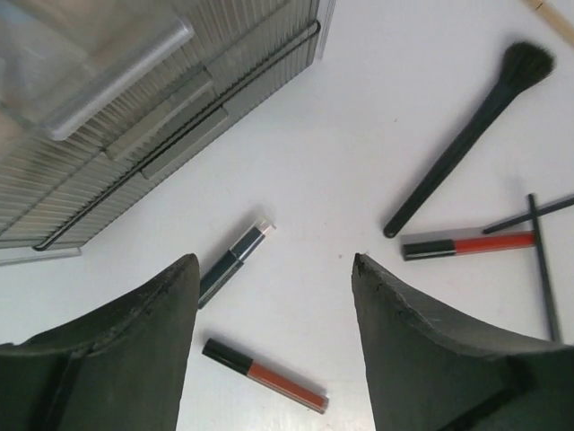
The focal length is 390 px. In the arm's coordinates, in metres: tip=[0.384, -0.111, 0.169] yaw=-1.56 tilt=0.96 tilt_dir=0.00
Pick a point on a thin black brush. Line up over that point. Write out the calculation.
Thin black brush: pixel (529, 62)
Going straight down, the gripper lands at: (275, 254)
Error right in the picture ≈ 0.199 m
Error up in the picture ≈ 0.148 m
Picture right, in the arm's axes = (cos(yaw), sin(yaw)) = (cos(-1.56), sin(-1.56)) = (0.011, -1.000)
Picture up, in the arm's axes = (-sin(yaw), cos(yaw)) = (1.000, 0.011)
Move = error right × picture right + error up × picture up = 0.199 × (0.011, -1.000) + 0.148 × (1.000, 0.011) = (0.150, -0.197) m
New position = tip + move = (0.384, -0.111) + (0.150, -0.197) = (0.534, -0.308) m
Distance to move = √(0.150² + (-0.197)²) = 0.248 m
Lined up to begin with (within 0.02 m)? 0.248 ≥ 0.02, so no
